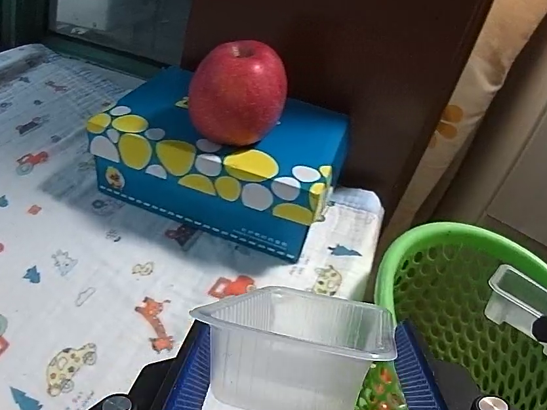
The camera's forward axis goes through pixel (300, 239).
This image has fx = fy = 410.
What is the 3D position of the apple relative to the camera, given as x, y, z in millimeters with axes x forward, y left, z up?
[293, 51, 103]

